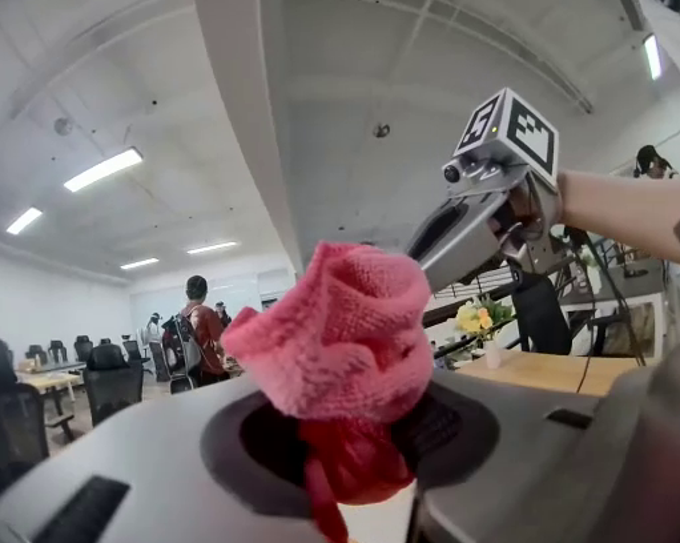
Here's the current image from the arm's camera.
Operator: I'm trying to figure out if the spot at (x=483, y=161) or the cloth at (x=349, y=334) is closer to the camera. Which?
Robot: the cloth at (x=349, y=334)
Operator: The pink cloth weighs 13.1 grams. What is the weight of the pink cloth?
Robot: 13.1 grams
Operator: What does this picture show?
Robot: A gripper holds a bunched-up pink cloth in a bright office-like room, with another hand-held gripper, chairs, tables and people in the background.
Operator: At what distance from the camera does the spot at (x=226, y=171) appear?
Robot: 2.85m
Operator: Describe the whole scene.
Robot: A wide-angle view looks out over a gripper with crumpled pink and red fabric between its jaws. On the right, an arm reaches in with a second gripper that has a cube of black-and-white markers on it. Behind them is a white-walled room with ceiling lights, black office chairs, tables, a vase of flowers and a few people.
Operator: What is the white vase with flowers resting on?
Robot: The vase is on a light wooden table.
